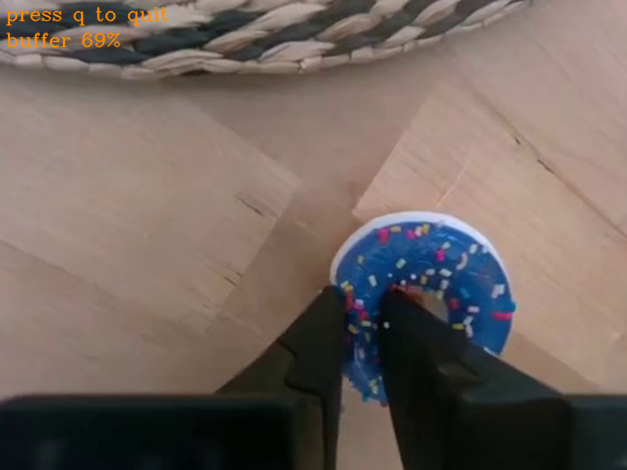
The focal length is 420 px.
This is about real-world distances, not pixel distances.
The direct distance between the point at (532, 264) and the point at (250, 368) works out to 10.4 cm.
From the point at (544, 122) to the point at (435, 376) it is 9.3 cm.
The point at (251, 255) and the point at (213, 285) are 1.2 cm apart.
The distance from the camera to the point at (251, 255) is 10.7 cm.
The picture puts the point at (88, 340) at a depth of 10.1 cm.
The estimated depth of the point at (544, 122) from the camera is 12.0 cm.
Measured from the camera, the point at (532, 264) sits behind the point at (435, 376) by 6.6 cm.
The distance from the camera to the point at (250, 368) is 6.3 cm.
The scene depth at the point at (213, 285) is 10.6 cm.
